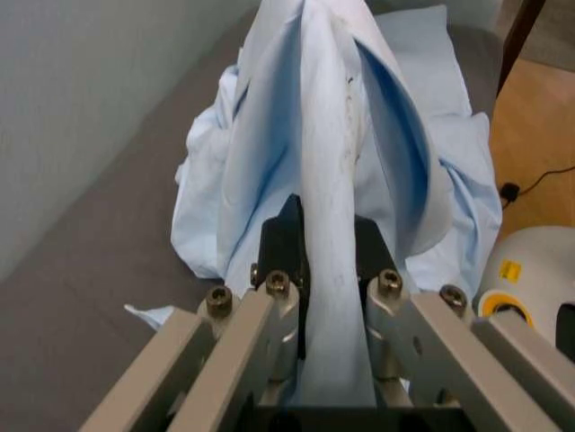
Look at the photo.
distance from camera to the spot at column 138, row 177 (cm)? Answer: Approximately 51.8 cm
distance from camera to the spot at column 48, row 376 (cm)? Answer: Approximately 35.3 cm
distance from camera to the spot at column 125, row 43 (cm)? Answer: Approximately 53.3 cm
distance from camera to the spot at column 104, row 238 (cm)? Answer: Approximately 45.4 cm
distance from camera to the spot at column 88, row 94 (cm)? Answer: Approximately 49.9 cm
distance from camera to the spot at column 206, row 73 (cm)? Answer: Approximately 67.3 cm
